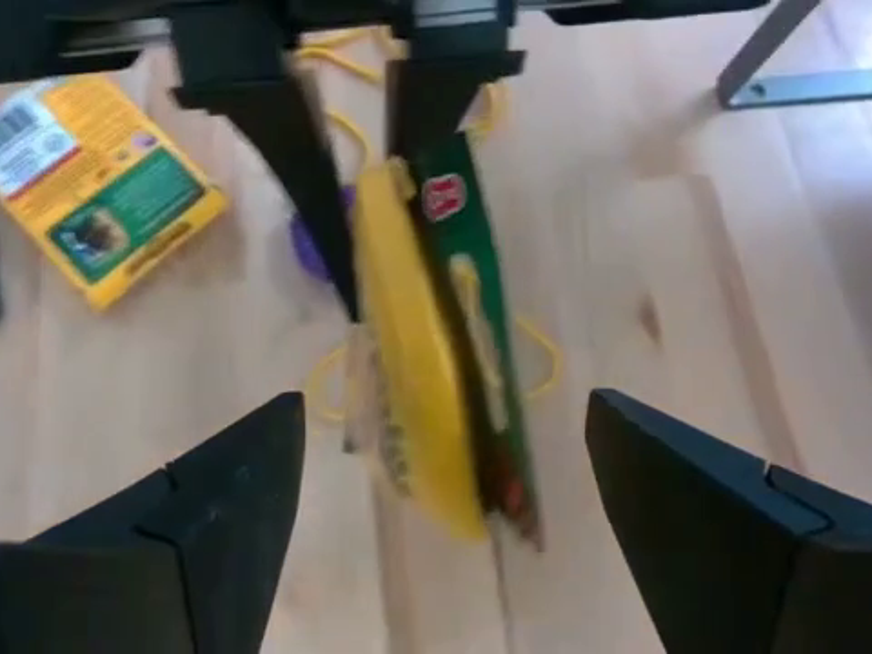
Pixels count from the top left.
(1) Before the grasp: does the yellow-orange crayon box fit within a 5.5 centimeters grip aperture? Yes or no?
Solution: no
(2) Depth estimate for the yellow-orange crayon box, please.
Solution: ~25.3 centimeters
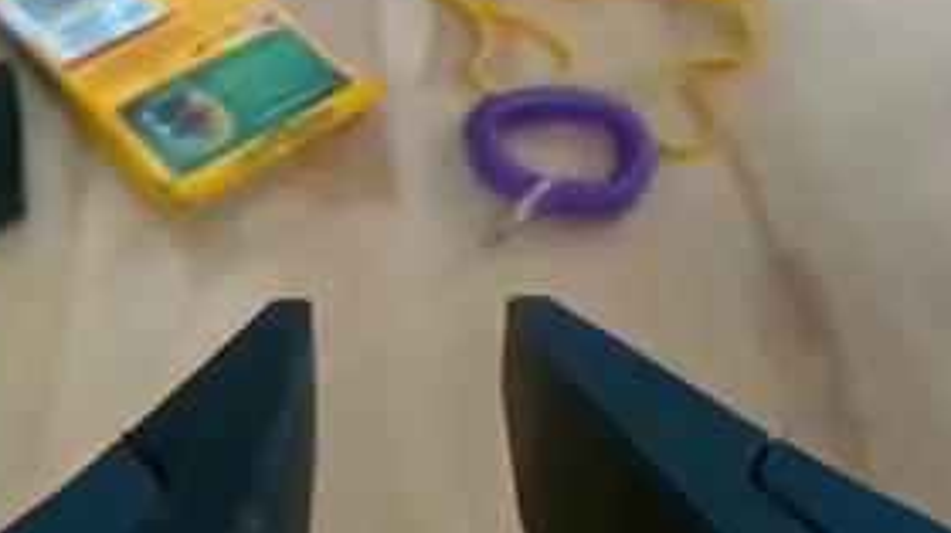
(3) Before the grasp: does the purple coil fit within a 4 centimeters grip aperture? Yes or no?
Solution: no
(4) Depth estimate for the purple coil, please.
Solution: ~30.7 centimeters
